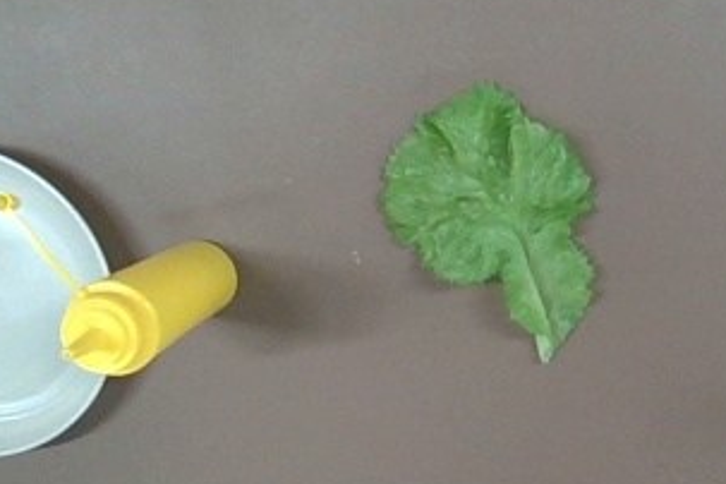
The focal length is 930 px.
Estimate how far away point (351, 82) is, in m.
0.560
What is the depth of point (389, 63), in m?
0.557
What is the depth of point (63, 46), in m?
0.558
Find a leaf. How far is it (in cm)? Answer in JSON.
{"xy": [487, 190], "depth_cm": 55.7}
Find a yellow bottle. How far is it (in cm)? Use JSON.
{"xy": [125, 319], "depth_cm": 43.9}
